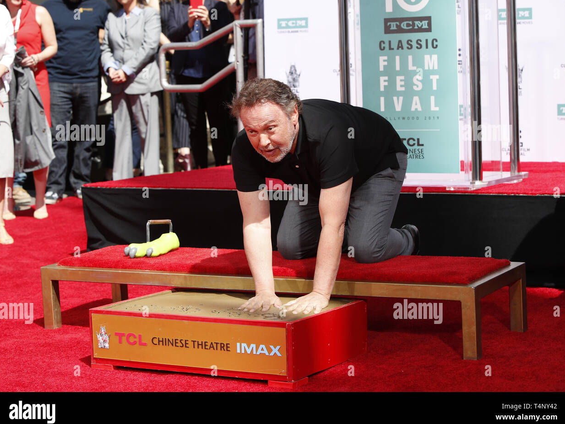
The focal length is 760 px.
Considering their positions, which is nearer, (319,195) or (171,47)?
(319,195)

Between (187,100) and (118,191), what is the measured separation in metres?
1.78

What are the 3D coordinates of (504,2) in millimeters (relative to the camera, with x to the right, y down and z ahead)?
(1265, -1191, 4319)

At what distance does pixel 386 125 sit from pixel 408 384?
3.68 ft

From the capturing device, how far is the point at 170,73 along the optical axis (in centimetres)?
593

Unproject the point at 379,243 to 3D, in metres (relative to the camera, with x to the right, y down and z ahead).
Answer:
(0.36, 0.12, 2.81)

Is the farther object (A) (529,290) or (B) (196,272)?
(A) (529,290)

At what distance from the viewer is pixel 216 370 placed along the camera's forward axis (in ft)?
7.74

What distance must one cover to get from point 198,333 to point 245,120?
682mm

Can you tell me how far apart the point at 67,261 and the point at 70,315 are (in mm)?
367

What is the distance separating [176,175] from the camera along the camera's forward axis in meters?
4.80

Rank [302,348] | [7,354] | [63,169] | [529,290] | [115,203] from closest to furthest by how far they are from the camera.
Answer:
[302,348]
[7,354]
[529,290]
[115,203]
[63,169]

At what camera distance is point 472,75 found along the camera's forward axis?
3.65 metres

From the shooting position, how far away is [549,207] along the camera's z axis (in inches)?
130

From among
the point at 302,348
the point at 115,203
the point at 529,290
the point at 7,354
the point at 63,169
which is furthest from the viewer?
the point at 63,169

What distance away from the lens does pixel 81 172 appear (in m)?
6.36

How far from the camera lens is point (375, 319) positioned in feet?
10.1

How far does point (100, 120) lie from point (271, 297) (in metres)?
5.43

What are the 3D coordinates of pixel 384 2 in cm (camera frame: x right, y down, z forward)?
(50, -102, 370)

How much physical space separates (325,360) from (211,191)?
187cm

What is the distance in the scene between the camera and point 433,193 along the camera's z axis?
139 inches

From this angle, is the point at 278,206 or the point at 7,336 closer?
the point at 7,336

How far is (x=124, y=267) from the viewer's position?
2.94 metres
